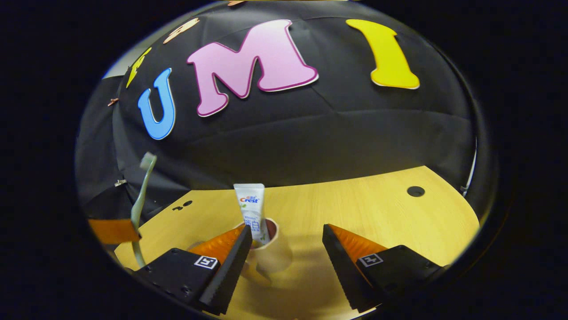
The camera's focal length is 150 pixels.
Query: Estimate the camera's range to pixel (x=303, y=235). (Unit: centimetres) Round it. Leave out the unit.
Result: 25
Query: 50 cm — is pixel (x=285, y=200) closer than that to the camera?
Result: yes
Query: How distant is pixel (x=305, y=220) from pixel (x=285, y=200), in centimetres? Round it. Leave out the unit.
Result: 12
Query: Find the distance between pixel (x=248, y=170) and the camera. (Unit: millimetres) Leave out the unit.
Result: 472
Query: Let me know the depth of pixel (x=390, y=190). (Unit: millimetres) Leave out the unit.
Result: 284
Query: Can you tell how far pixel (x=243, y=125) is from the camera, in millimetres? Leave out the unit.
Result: 369
